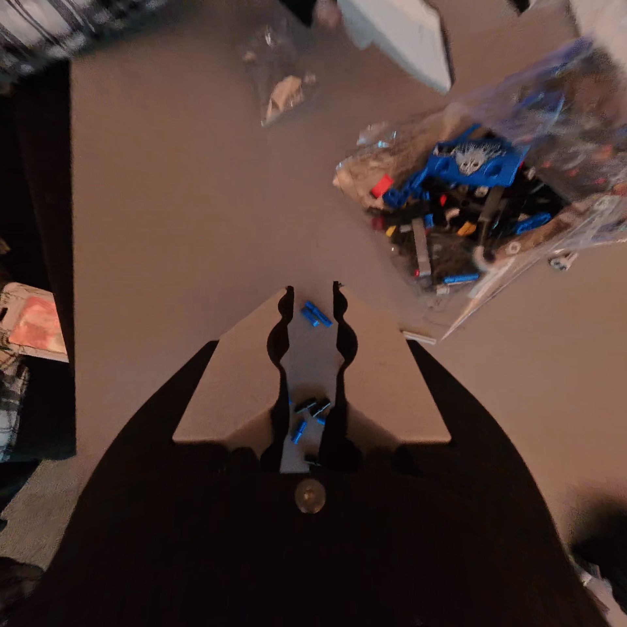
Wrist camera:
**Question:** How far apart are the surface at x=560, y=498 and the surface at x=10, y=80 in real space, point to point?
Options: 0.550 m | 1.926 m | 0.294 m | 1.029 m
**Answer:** 0.550 m

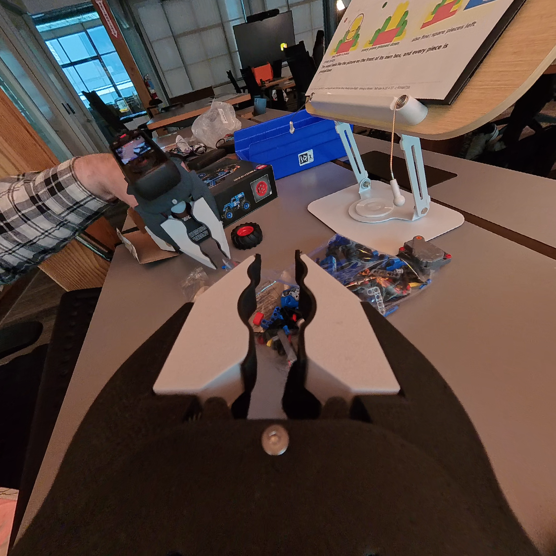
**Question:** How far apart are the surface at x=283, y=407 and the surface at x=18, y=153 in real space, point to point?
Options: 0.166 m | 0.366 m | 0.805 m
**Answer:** 0.805 m

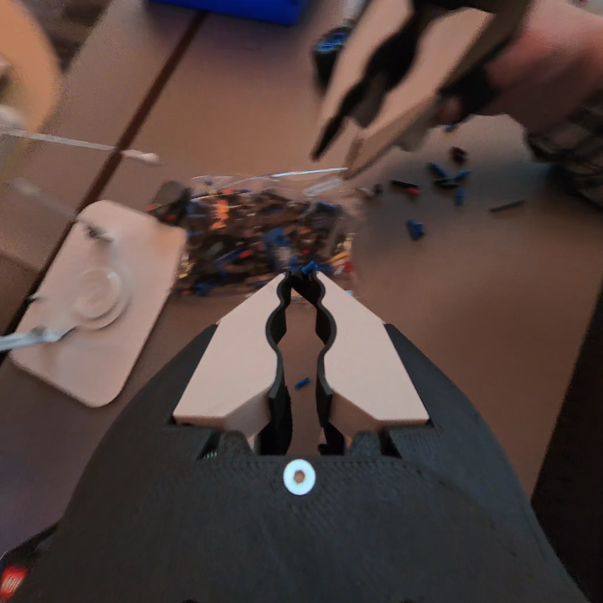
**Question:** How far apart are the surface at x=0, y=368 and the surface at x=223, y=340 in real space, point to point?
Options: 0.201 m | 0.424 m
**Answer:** 0.424 m

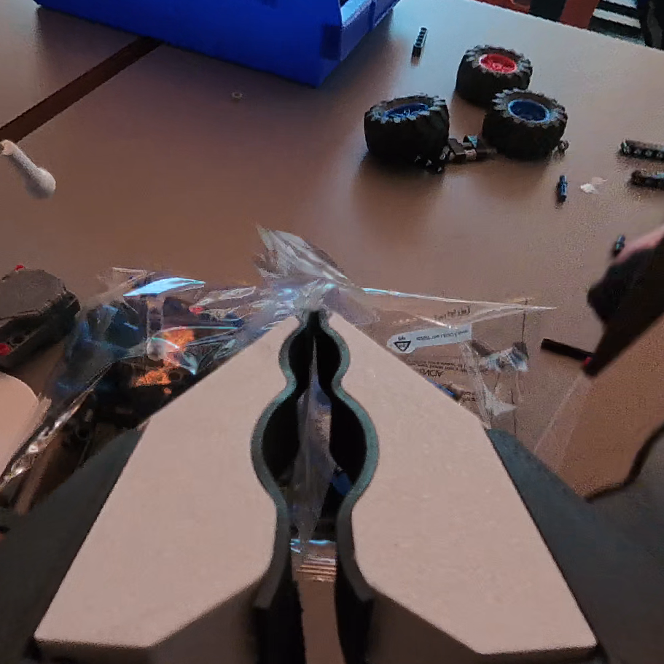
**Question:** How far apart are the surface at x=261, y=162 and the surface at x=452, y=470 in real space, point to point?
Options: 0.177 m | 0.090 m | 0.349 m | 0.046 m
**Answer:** 0.349 m

